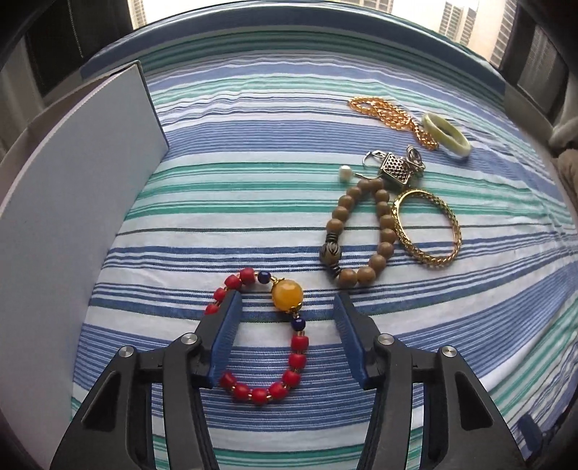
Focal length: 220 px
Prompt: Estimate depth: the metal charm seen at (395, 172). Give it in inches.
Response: Roughly 6.2 inches

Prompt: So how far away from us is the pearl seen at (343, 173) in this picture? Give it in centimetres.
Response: Roughly 16.0 centimetres

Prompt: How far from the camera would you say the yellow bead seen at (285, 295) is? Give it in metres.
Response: Roughly 0.113 metres

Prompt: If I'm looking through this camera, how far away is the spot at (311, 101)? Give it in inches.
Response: Roughly 8.8 inches

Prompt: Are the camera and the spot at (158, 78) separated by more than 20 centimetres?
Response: Yes

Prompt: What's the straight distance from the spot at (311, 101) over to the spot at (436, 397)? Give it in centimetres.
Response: Roughly 27.7 centimetres

